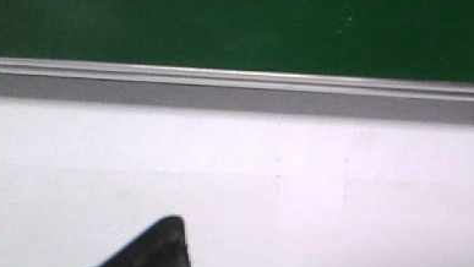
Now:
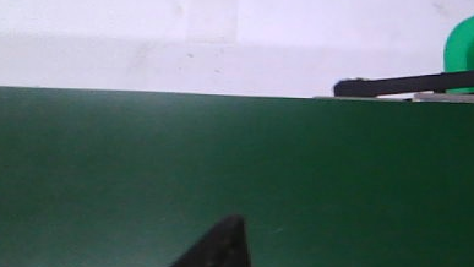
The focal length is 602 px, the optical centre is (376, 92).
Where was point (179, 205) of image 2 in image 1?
out of view
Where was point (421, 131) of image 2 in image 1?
out of view
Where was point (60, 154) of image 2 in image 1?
out of view
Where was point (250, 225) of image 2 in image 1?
on the gripper
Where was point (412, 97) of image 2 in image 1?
out of view
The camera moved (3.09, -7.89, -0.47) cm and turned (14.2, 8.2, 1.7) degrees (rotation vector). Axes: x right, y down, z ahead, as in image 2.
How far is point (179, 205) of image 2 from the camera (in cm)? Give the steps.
Match in image 1: out of view, so can't triangulate
Depth ≈ 25.8 cm
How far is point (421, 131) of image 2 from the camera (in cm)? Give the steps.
Match in image 1: out of view, so can't triangulate
Depth ≈ 28.5 cm
